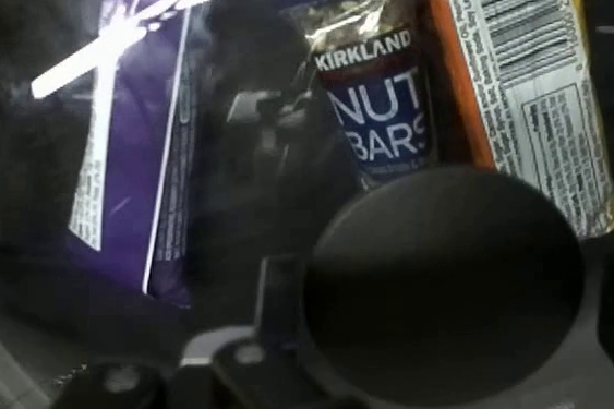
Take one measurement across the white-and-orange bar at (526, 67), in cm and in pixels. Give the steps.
Real span ≈ 3.9 cm
Edge pixels: (453, 85), (587, 54)
Span in the image = √((587 − 453)² + (85 − 54)²) = 138 px
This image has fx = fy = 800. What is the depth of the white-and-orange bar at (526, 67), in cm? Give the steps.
Depth = focal length × real span ÷ span in the image = 800 × 3.9 ÷ 138 = 22.6 cm
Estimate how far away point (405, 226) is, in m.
0.161
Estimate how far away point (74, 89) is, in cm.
24.0
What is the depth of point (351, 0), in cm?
23.6
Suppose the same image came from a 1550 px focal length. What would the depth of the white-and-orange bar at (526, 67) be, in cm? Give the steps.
Depth = focal length × real span ÷ span in the image = 1550 × 3.9 ÷ 138 = 43.8 cm
